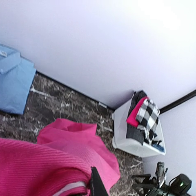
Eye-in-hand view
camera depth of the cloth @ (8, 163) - 8 cm
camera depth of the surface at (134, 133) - 56 cm
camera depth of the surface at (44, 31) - 43 cm
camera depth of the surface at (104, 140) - 66 cm
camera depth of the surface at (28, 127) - 41 cm
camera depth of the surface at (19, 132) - 38 cm
